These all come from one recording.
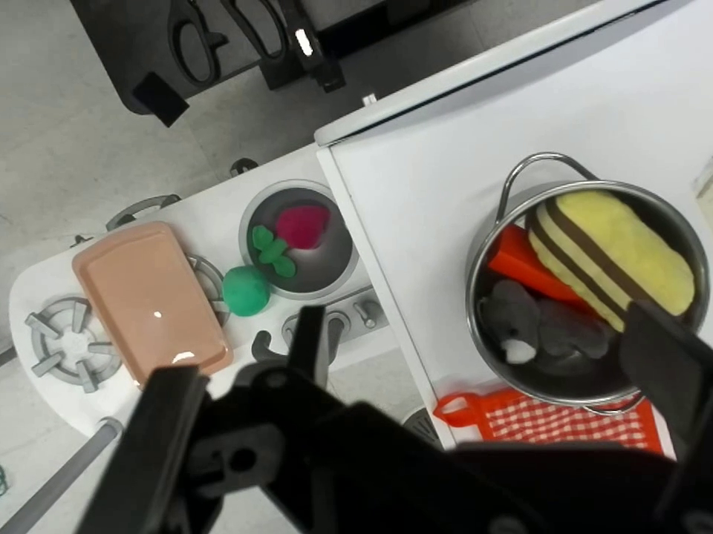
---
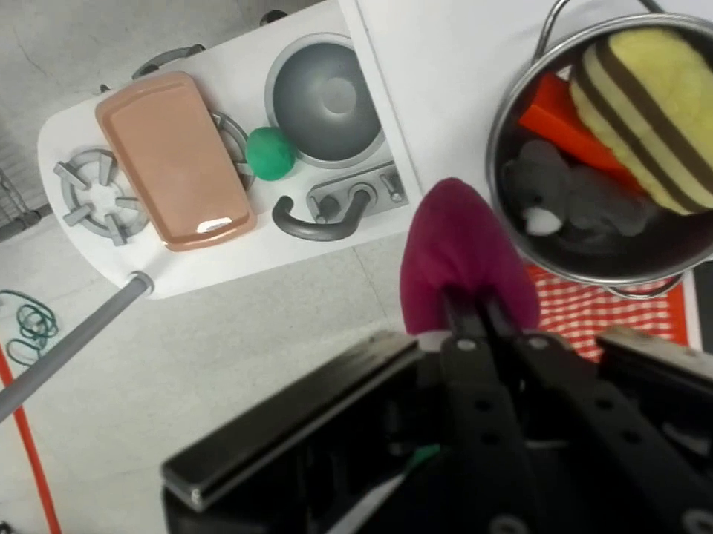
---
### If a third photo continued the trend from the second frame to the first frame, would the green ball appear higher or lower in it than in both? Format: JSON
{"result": "lower"}

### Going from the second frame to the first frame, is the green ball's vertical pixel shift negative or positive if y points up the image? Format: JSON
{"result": "negative"}

